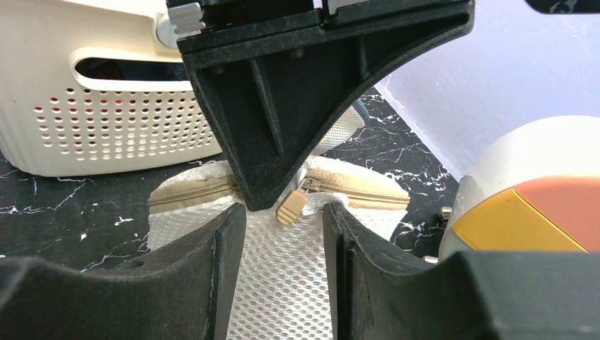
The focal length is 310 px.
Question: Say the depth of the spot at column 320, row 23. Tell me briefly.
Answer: About 3.8 inches.

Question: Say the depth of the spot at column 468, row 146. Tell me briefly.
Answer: About 24.0 inches.

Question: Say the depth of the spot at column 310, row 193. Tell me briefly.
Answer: About 5.8 inches.

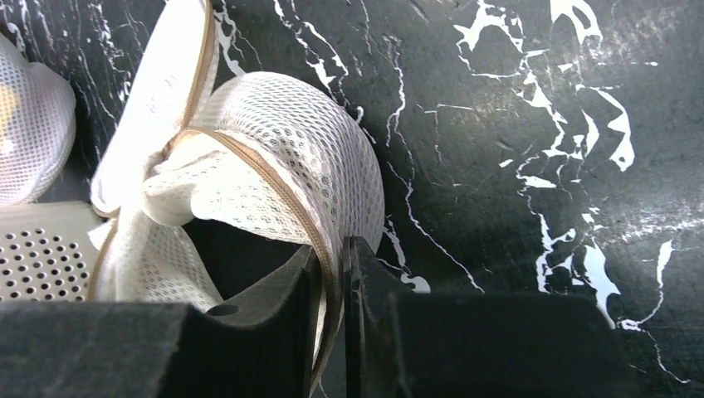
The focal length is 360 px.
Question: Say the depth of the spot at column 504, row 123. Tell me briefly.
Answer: About 6.5 inches.

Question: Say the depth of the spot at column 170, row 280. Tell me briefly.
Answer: About 8.1 inches.

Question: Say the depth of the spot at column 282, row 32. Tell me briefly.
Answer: About 8.8 inches.

